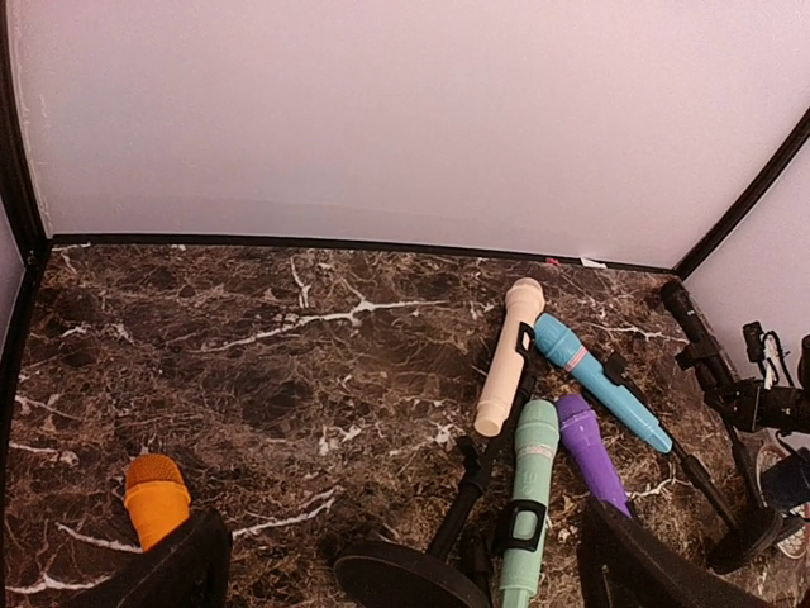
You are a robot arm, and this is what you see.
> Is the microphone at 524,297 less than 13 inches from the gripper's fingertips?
no
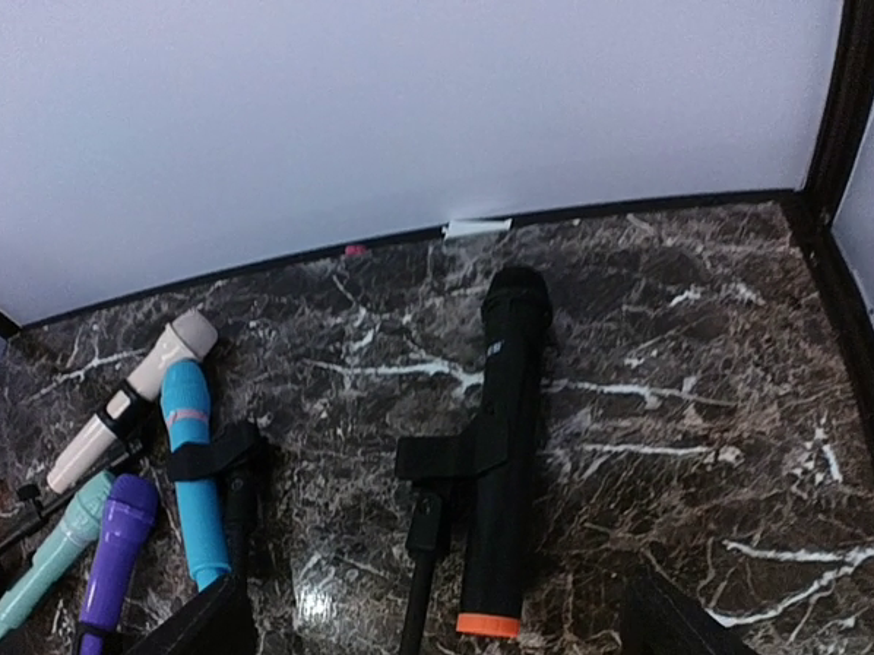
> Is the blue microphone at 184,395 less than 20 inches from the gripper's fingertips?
yes
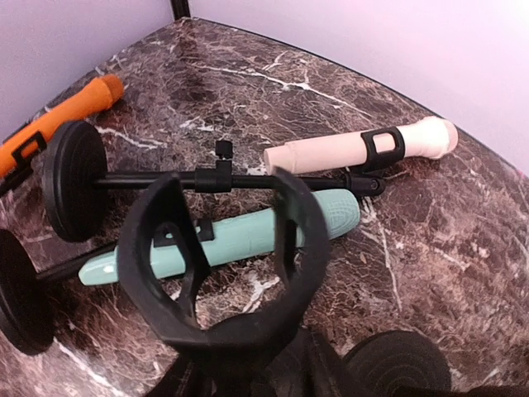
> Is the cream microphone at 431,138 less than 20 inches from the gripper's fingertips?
yes
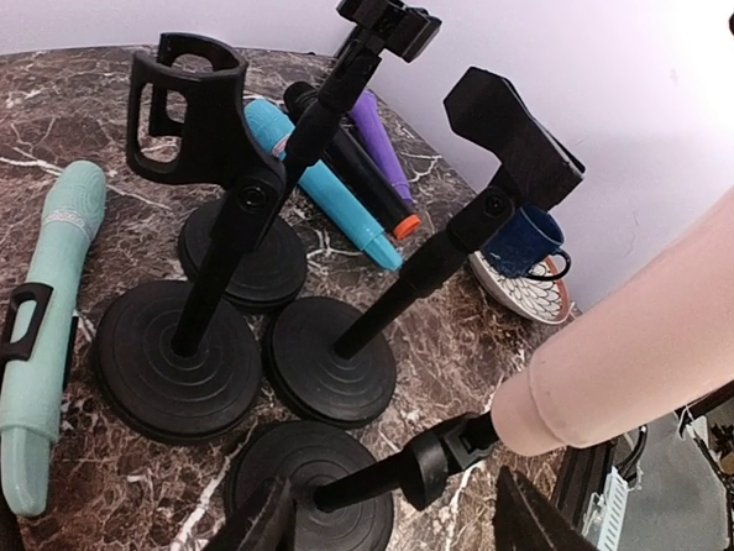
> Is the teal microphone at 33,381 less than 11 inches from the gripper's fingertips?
yes
